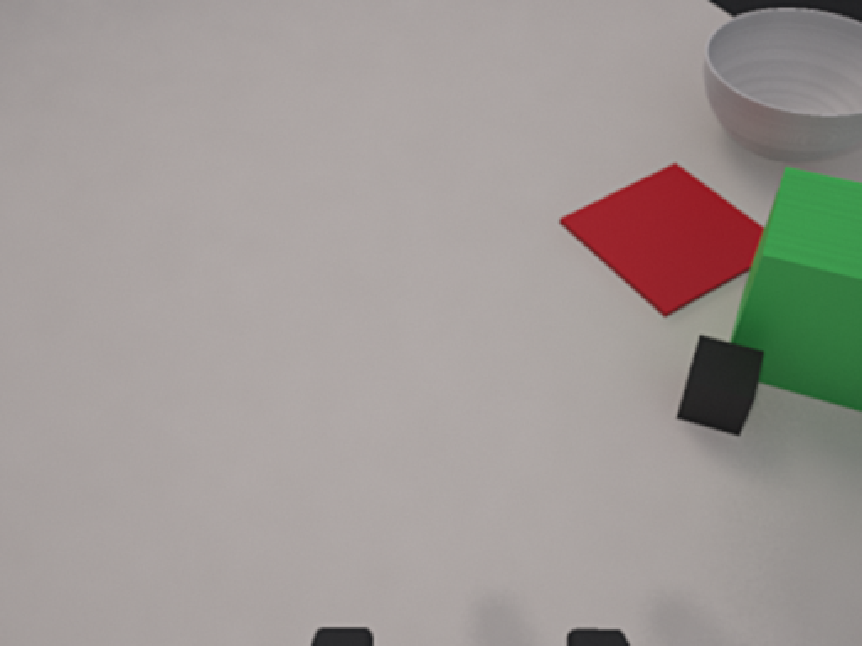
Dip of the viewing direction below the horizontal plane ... 49 deg
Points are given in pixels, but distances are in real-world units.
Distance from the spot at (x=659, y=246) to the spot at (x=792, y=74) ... 14.9 cm
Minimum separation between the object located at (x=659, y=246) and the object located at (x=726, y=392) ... 3.0 cm
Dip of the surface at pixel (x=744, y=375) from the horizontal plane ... 0 deg
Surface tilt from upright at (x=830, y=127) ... 7 deg
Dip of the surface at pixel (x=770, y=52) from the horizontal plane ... 64 deg
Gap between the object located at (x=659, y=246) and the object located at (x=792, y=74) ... 2.8 cm
